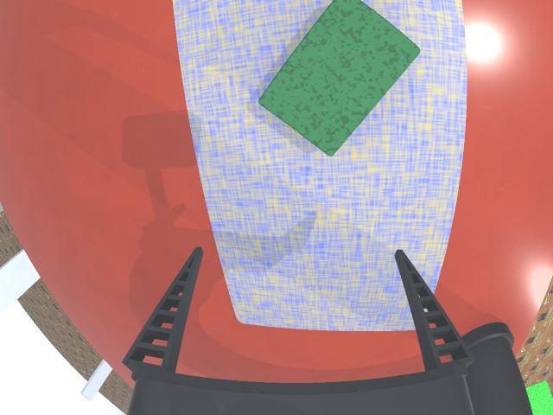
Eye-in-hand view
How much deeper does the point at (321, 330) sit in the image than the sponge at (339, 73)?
14.7 centimeters

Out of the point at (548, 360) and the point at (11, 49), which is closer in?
the point at (11, 49)

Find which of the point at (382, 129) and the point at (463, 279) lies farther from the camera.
the point at (463, 279)

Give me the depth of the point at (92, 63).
20.8 centimeters

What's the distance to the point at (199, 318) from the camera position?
33.8 centimeters

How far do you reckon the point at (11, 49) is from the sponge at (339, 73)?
42.5 centimeters

